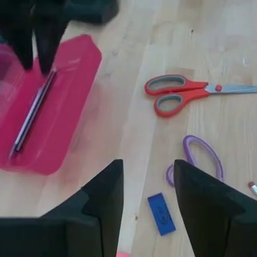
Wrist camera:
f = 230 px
**Pixel (189,177) and the small blue eraser at (161,213): which of them is farther from the lens?**
The small blue eraser at (161,213)

**Would pixel (119,48) be farther from the viewpoint than pixel (168,227)? (yes/no)**
Yes

**is pixel (58,21) nearer to camera compared to pixel (215,115)
(yes/no)**
Yes

**Compute the depth of pixel (60,132) in camera coordinates. Measure in cm.**
28.3 centimeters

